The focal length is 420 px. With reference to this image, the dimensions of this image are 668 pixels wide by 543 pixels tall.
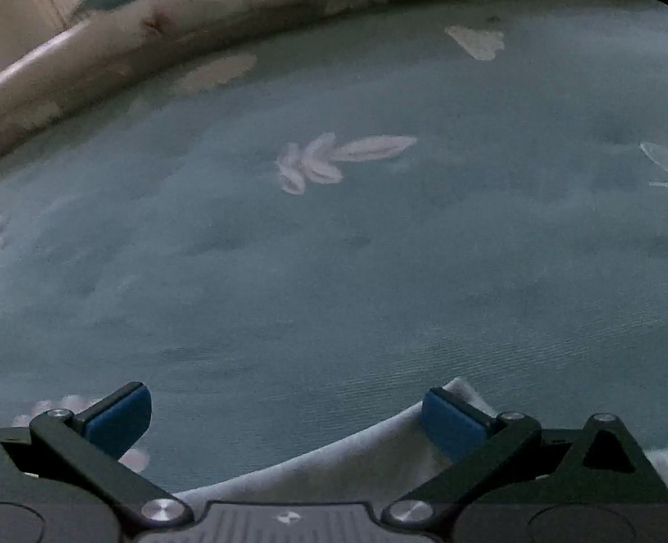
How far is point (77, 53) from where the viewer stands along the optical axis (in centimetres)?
65.7

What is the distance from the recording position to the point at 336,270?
0.778 ft

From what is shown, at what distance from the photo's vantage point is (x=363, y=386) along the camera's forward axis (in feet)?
0.605

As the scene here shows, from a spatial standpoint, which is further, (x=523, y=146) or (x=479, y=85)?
(x=479, y=85)

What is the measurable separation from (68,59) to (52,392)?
765mm

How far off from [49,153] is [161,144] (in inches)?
13.52

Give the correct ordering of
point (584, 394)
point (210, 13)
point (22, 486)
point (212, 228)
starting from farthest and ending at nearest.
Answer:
point (210, 13) → point (212, 228) → point (584, 394) → point (22, 486)

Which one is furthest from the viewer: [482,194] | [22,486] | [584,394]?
[482,194]

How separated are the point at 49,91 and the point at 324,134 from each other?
77.2 cm

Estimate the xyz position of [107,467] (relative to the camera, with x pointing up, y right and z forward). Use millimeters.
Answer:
(-35, -40, 62)

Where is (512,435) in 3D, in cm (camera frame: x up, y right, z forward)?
(-3.4, 3.9, 7.9)

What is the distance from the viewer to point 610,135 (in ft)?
0.853

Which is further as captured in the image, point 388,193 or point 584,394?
point 388,193

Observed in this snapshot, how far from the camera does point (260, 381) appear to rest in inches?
7.90

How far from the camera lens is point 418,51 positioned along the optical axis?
432 millimetres

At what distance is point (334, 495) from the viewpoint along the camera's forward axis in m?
0.138

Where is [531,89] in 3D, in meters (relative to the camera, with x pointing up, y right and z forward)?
(0.162, 0.179, 0.323)

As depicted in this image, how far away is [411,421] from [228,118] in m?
0.389

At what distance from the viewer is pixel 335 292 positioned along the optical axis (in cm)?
22.7

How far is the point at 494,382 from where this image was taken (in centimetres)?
16.7

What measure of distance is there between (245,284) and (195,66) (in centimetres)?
55.4

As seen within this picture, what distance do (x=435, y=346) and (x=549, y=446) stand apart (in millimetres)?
110

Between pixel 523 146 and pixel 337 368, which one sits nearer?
pixel 337 368
